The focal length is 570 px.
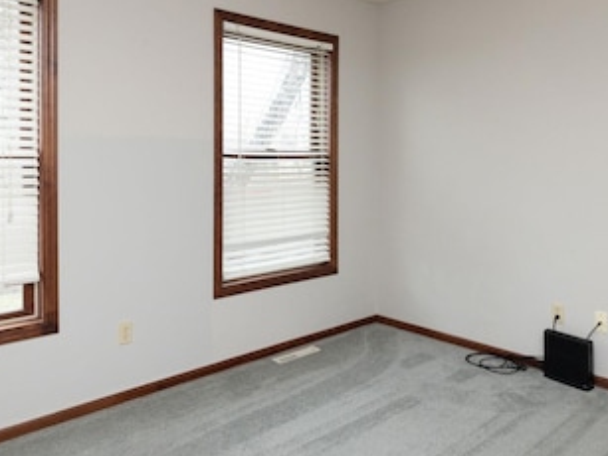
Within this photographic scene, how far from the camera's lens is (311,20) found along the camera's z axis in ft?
13.1

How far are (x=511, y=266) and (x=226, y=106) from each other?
2126mm

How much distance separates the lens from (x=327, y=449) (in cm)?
270

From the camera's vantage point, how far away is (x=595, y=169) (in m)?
3.21

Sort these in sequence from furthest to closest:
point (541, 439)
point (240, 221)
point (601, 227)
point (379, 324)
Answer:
point (379, 324) → point (240, 221) → point (601, 227) → point (541, 439)

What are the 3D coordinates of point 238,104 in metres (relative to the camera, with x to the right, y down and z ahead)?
(-0.41, -0.81, 3.71)

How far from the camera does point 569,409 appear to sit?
2992mm

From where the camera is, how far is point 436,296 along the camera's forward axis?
4202 mm

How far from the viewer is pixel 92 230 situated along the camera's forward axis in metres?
3.11

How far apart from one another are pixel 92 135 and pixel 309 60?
1.72 meters

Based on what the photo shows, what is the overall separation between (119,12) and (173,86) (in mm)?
467

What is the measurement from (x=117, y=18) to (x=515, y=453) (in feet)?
9.64

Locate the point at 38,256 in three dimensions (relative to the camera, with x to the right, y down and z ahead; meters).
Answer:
(-1.31, 0.13, 3.00)

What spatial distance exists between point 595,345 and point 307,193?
7.04ft

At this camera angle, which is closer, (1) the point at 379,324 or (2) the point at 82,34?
(2) the point at 82,34

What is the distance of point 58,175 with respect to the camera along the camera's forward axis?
2969mm

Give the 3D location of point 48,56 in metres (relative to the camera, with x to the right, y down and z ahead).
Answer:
(-1.24, -0.85, 2.89)

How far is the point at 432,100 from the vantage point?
4088mm

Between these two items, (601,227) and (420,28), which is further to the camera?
(420,28)

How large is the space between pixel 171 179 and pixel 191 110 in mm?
427

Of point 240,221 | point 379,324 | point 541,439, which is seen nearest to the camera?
point 541,439

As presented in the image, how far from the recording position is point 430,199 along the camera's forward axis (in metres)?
4.18

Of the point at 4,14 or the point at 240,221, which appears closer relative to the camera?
the point at 4,14
